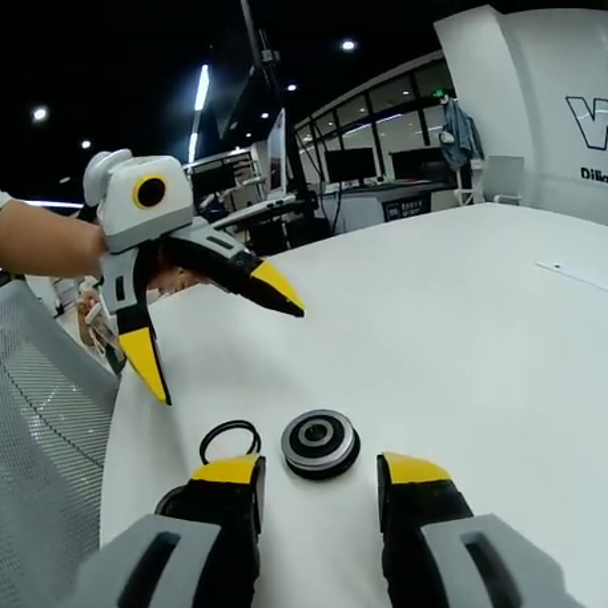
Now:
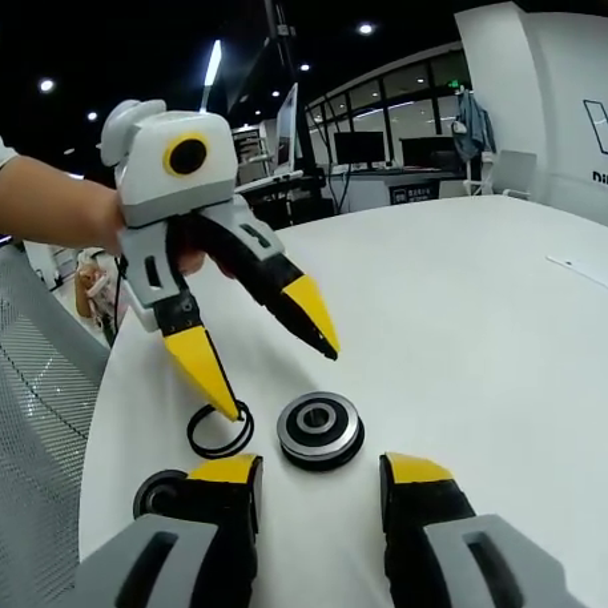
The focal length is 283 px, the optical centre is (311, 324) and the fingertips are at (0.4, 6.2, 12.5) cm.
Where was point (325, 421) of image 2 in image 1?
[323, 435]
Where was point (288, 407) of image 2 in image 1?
[290, 425]
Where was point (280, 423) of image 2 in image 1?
[283, 439]
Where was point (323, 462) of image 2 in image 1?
[323, 471]
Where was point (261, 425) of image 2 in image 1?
[266, 441]
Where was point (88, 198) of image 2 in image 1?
[76, 234]
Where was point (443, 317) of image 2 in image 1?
[433, 330]
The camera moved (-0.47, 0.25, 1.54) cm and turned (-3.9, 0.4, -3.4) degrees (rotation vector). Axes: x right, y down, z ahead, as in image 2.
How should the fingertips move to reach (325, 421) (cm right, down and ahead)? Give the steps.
In image 1: (323, 435)
Lens distortion: small
Without the rotation = (323, 435) rotated by (3.9, -0.4, 3.4) degrees = (315, 414)
Shift in x = 315 - 325 = -10 px
Pixels from centre = 315 - 311 = 4 px
Depth = (focal length * move right - pixels from centre * move ahead) / shift = (283 * (-0.47) - 4 * 1.54) / (-10) = (-133.01 - 6.16) / (-10) = -139.17 / (-10) = 13.9 cm
Right of the camera = (x - centre x) * depth / focal length = (325 - 311) * 13.9 / 283 = 0.7 cm
Down from the camera = (y - centre y) * depth / focal length = (421 - 324) * 13.9 / 283 = 4.8 cm
From the fingertips = (right, down, depth) - fingertips = (0.7, 4.8, 13.9) - (0.4, 6.2, 12.5) = (0.3, -1.4, 1.4) cm
Is that point where the fingertips would close? maybe
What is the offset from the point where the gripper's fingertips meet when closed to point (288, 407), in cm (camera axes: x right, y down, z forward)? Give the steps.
In image 1: (290, 425)
Lens distortion: small
Without the rotation = (290, 425) rotated by (3.9, -0.4, 3.4) degrees = (283, 402)
Shift in x = 283 - 288 = -5 px, too small to triangulate
Depth: about 14.7 cm
Right of the camera: about -1.3 cm
Down from the camera: about 4.5 cm
From the fingertips = (right, down, depth) - fingertips = (-1.3, 4.5, 14.7) - (0.4, 6.2, 12.5) = (-1.7, -1.7, 2.2) cm
Is that point where the fingertips would close? no
